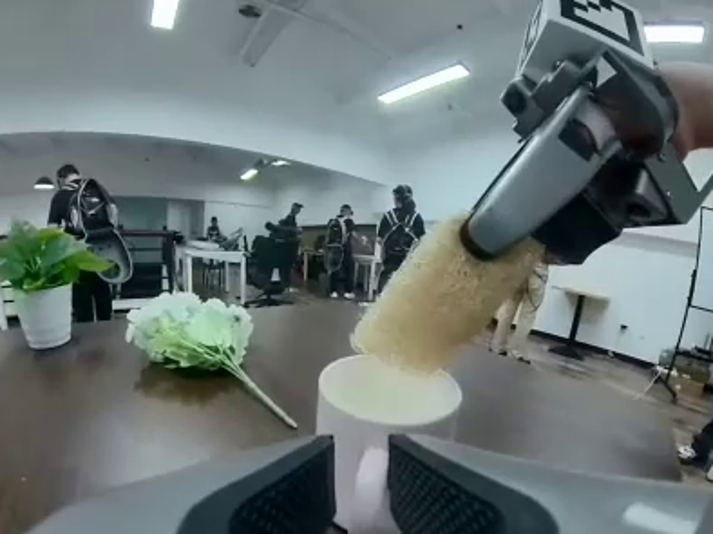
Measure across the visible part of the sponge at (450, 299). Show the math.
True size: about 5.5 cm
Opposite edges: (406, 261), (484, 328)
Size in pixels = sqrt((484 - 406)^2 + (328 - 261)^2) = 103 px
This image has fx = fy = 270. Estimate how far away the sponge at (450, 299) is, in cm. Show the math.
Depth = focal length * true size / size in pixels = 270 * 5.5 / 103 = 14.4 cm
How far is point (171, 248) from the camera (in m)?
3.205
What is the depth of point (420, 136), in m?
3.993
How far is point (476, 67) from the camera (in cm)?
251.5
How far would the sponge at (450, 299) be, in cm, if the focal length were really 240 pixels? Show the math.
Depth = focal length * true size / size in pixels = 240 * 5.5 / 103 = 12.8 cm
